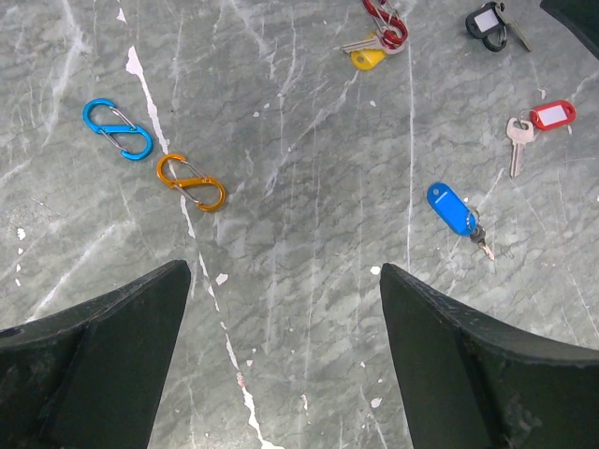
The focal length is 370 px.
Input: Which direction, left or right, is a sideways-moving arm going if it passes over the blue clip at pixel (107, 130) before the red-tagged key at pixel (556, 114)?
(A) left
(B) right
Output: B
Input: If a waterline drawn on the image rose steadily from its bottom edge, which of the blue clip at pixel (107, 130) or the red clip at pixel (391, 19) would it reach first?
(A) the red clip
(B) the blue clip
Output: B
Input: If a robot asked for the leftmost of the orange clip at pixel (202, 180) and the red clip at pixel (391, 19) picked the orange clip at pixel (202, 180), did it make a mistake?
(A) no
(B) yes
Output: A
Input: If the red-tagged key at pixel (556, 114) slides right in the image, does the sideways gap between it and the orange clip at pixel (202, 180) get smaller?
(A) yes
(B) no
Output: B
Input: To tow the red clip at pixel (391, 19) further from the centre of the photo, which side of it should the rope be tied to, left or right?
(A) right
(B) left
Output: A
